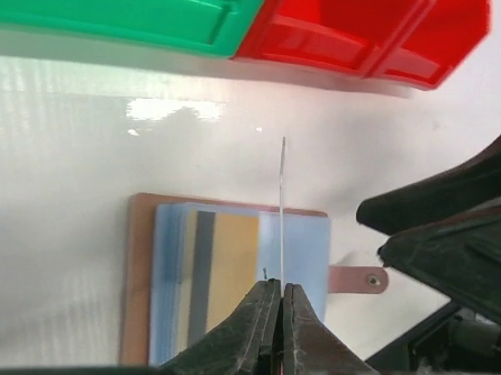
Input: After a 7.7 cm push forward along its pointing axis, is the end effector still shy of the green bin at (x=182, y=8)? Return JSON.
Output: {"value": true}
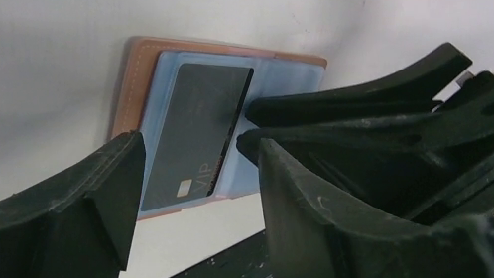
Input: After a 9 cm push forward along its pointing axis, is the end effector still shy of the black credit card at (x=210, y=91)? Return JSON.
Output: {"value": false}
